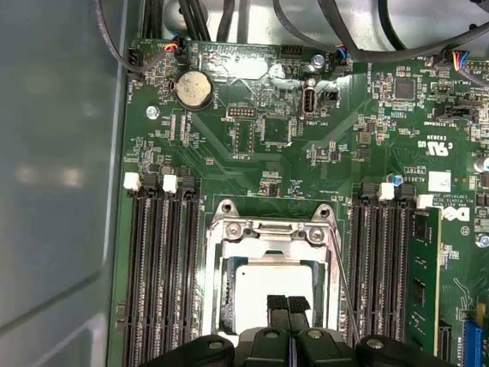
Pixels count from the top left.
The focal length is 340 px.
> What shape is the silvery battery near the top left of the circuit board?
The battery is round, like a coin.
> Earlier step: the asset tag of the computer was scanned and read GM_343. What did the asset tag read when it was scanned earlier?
The asset tag read GM_343.
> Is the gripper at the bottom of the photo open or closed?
Closed, or nearly closed
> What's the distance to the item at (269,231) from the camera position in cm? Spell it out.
Nineteen centimetres.
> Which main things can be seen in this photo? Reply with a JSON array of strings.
["green circuit board", "coin battery", "CPU in a metal socket", "memory slots", "black cables", "black gripper"]
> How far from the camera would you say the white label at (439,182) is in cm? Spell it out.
Twenty centimetres.
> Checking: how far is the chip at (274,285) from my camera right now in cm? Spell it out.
Eighteen centimetres.
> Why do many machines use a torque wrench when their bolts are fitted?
A torque wrench lets each bolt be tightened to a set torque, so it is neither too loose nor too tight.
